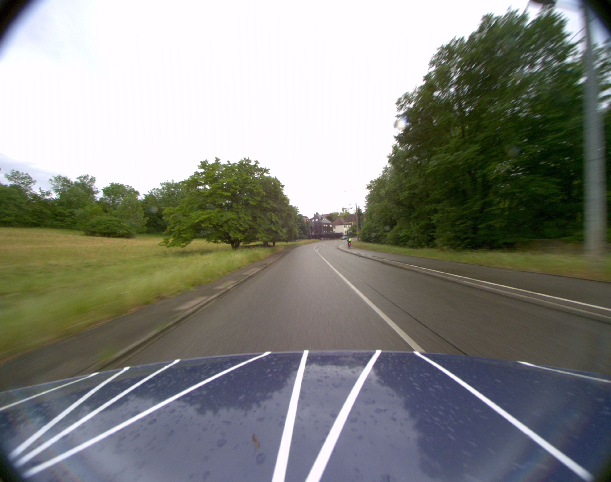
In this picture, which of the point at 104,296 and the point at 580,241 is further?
the point at 580,241

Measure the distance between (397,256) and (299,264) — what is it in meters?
8.47

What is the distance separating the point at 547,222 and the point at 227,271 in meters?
19.4

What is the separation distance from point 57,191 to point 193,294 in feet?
288

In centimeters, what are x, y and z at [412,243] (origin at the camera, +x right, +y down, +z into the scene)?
(1262, 0, 2566)

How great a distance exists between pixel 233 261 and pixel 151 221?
79447mm

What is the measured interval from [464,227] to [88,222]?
66.3 m

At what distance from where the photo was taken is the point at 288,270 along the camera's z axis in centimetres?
1217

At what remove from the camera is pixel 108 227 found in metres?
45.5

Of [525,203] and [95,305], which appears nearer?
[95,305]

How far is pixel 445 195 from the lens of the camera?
16.5m

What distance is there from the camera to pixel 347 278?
9.49m

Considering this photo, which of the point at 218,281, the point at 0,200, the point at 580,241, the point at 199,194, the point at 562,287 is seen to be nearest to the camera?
the point at 562,287

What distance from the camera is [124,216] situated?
51256 millimetres

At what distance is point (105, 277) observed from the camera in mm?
7969

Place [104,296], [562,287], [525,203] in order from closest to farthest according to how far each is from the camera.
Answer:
[104,296] < [562,287] < [525,203]

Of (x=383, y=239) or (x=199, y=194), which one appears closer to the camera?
(x=199, y=194)

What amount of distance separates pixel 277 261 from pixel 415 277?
10528mm

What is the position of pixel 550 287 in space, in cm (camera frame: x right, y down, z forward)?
(698, 127, 615)

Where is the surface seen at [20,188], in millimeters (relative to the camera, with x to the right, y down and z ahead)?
(-70475, -13567, 52795)

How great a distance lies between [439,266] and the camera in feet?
36.6

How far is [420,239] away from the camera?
870 inches

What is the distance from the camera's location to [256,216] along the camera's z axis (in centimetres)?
2425
